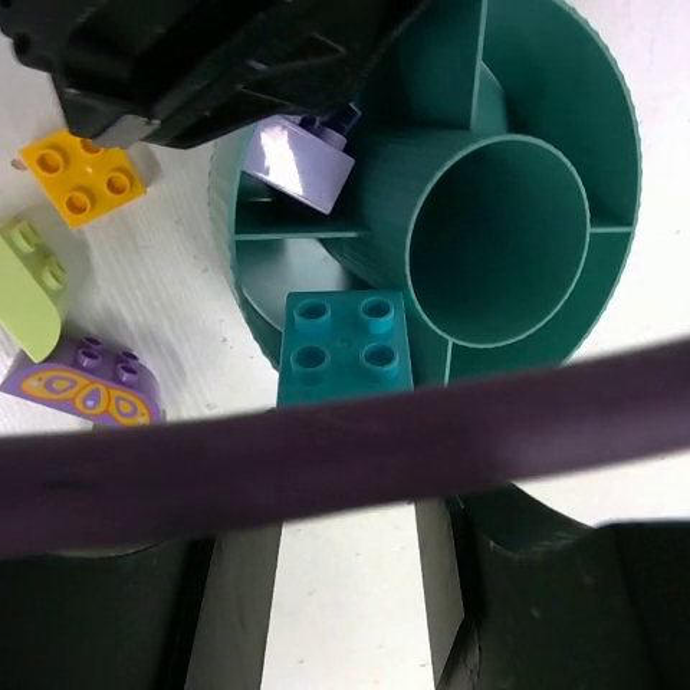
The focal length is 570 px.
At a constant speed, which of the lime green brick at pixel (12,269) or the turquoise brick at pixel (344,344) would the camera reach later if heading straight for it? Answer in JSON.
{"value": "the lime green brick"}
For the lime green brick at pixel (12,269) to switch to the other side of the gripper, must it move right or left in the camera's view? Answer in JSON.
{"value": "right"}
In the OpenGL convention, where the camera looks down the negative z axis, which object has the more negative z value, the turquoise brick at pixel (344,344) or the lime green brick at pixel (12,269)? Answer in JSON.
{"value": "the lime green brick"}
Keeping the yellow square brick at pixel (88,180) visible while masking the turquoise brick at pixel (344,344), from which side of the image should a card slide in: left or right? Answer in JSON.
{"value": "right"}
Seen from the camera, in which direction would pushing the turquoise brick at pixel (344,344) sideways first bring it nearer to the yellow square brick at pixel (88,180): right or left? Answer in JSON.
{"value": "left"}
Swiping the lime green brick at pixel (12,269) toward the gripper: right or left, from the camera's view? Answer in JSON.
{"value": "right"}
